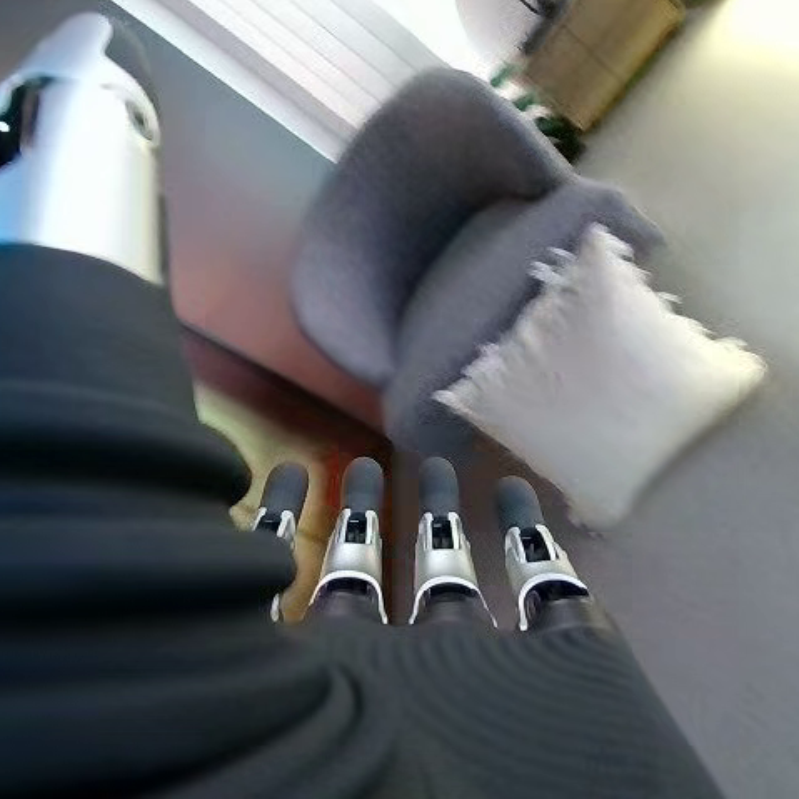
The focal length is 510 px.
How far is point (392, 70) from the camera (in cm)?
221.6
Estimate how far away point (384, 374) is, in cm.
125.4
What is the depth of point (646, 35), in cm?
188.8
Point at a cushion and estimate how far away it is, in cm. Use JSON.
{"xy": [603, 381], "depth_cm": 85.0}
